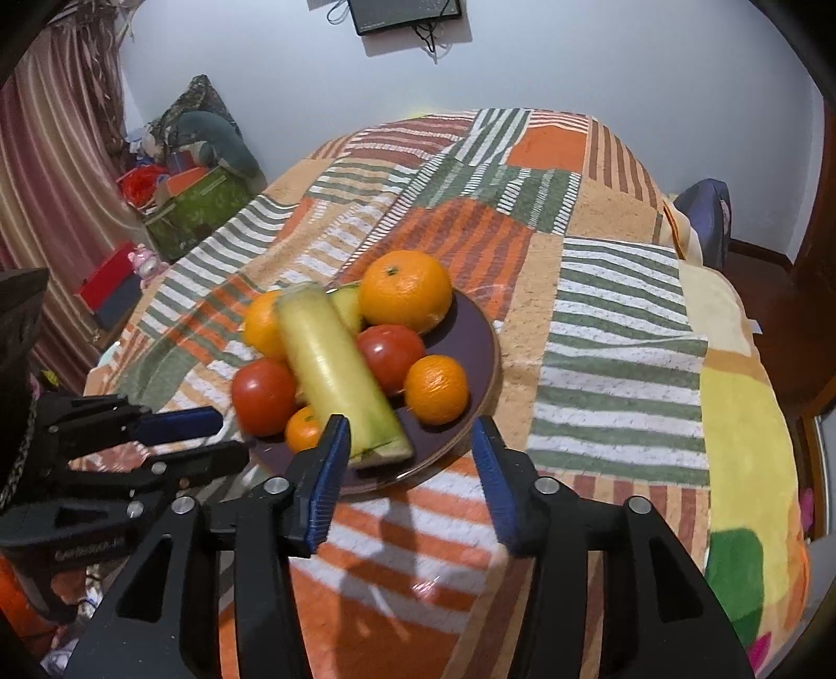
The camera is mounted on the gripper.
1. Grasp planning: width of the long yellow-green fruit? Round it.
3 centimetres
2. dist the plate located at (x=465, y=336) to the long yellow-green fruit located at (x=338, y=383)? Round it.
10 centimetres
